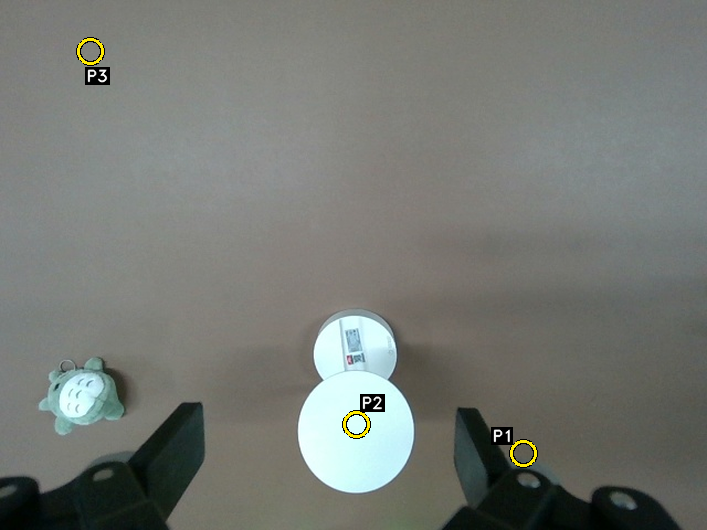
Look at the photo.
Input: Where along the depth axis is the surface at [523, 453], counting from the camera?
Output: about 66.8 centimeters
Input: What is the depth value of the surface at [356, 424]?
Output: about 43.7 centimeters
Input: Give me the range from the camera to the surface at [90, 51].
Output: about 57.3 centimeters
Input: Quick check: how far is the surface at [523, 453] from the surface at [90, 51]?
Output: about 85.8 centimeters
